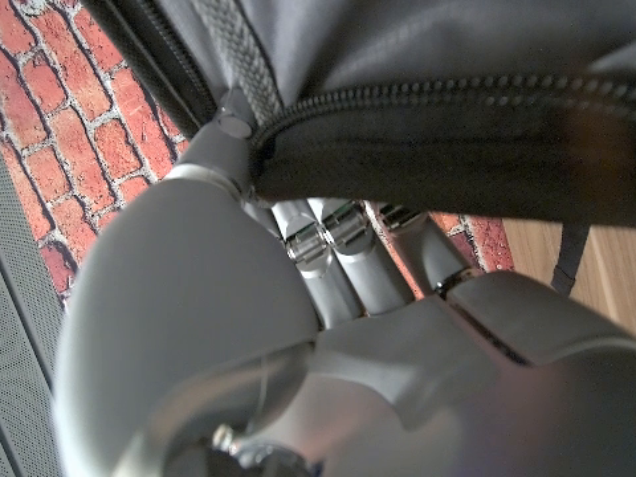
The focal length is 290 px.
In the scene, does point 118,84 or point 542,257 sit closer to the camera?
point 542,257

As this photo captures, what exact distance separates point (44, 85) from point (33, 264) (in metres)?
1.013

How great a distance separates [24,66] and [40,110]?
0.070m

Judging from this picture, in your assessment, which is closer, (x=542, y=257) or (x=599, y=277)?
(x=599, y=277)

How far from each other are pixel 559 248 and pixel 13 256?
166.7cm

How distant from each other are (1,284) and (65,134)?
37.06 inches

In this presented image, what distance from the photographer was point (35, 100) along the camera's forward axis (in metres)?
0.522

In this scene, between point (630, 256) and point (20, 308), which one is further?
point (20, 308)

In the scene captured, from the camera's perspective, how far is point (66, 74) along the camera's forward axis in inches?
20.16

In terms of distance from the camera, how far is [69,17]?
491 mm

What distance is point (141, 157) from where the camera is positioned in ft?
1.720

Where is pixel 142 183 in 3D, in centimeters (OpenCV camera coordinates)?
(-32.0, -9.2, 52.9)

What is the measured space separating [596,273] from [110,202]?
727 mm

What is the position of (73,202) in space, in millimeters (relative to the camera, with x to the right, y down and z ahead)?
(-453, -62, 533)

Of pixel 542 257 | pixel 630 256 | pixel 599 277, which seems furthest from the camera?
pixel 542 257

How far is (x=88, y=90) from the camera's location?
0.515 m

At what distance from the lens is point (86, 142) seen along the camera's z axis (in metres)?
0.525

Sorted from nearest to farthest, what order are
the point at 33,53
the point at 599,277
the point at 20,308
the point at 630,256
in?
the point at 630,256, the point at 599,277, the point at 33,53, the point at 20,308

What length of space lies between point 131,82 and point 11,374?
1.134m

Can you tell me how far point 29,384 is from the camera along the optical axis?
3.400ft

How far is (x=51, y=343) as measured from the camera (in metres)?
1.147

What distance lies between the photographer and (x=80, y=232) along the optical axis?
0.538 meters

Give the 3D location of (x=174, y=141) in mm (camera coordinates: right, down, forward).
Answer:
(-255, -158, 518)
